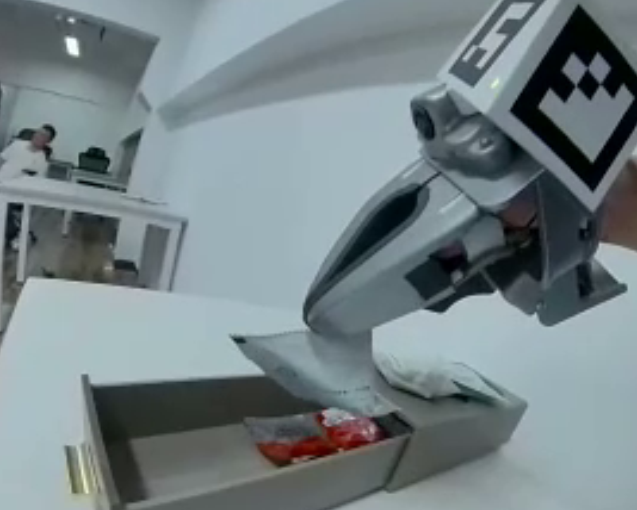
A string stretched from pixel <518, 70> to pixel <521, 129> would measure 21 millimetres.
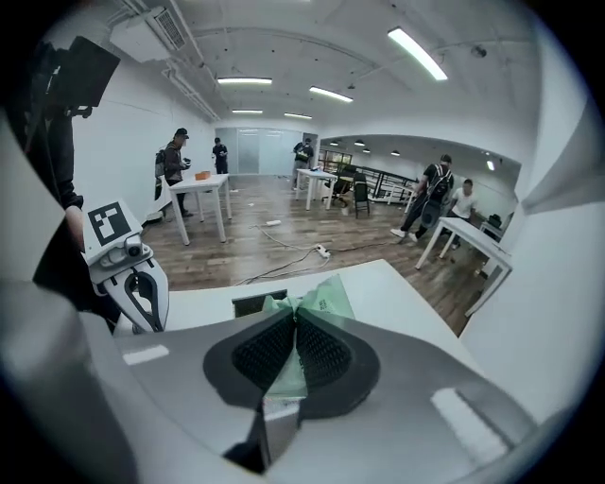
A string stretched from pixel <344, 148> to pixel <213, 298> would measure 6903 millimetres.
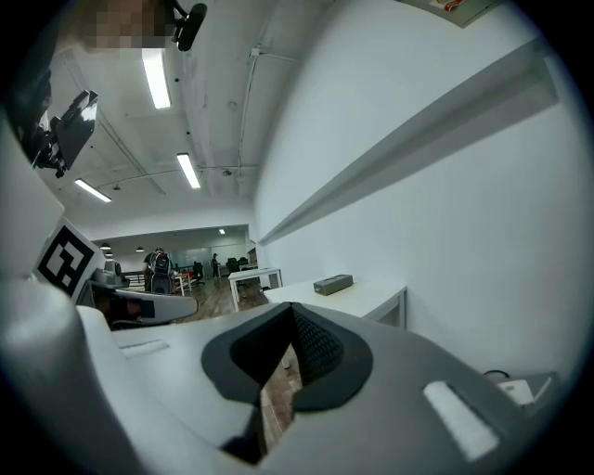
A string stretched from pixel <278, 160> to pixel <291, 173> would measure 516 millimetres.
